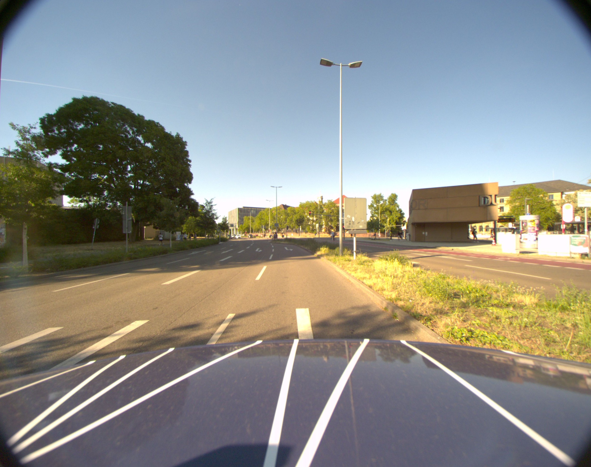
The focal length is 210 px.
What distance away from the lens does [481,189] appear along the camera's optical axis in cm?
2591

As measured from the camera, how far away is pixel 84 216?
3117 centimetres

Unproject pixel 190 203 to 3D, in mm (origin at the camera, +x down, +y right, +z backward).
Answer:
(-4991, -16617, -32356)

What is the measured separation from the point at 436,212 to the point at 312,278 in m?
27.9

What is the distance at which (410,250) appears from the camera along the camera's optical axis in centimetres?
1871

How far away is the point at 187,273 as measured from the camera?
953 centimetres

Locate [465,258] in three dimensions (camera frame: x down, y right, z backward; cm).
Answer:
(139, 1027, -1264)

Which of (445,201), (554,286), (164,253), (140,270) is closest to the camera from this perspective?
(554,286)

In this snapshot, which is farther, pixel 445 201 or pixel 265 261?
pixel 445 201

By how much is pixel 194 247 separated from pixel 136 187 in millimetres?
11846

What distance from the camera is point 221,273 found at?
9325 millimetres

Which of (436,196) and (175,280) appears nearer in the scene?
(175,280)

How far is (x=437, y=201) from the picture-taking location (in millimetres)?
27991

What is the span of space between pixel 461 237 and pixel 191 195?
4065 centimetres

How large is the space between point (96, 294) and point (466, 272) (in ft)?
44.0

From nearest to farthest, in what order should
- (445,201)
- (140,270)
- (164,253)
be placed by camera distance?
(140,270), (164,253), (445,201)

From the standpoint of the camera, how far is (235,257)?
50.5 ft

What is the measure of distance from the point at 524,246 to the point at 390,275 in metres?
18.8

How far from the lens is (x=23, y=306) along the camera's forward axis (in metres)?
5.35

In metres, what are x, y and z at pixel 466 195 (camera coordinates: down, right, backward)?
(-5.20, 21.74, -26.62)

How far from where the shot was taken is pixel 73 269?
10.2 metres

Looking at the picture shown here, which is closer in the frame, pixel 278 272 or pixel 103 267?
pixel 278 272

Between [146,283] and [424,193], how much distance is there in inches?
1268
